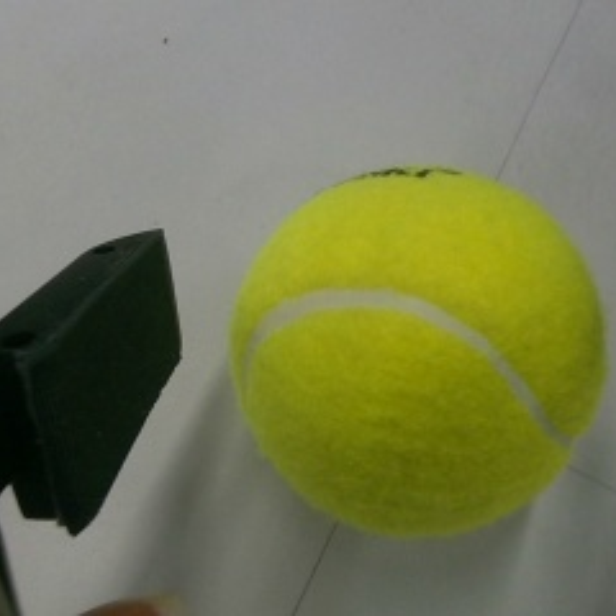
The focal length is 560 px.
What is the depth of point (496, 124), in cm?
17.5
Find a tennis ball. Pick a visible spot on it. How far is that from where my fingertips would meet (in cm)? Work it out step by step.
Where the fingertips would meet: at (399, 284), depth ~ 10.8 cm
Tennis ball: at (417, 345), depth ~ 7.4 cm
Ahead = object depth - fingertip depth = 7.4 - 10.8 = -3.4 cm
Right of the fingertips ~ 0.1 cm
Down from the fingertips ~ 1.0 cm
Straight-line distance = sqrt(ahead**2 + right**2 + down**2) = sqrt((-3.4)**2 + 0.1**2 + 1.0**2) = 3.5 cm
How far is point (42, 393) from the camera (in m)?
0.067
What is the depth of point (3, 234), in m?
0.135
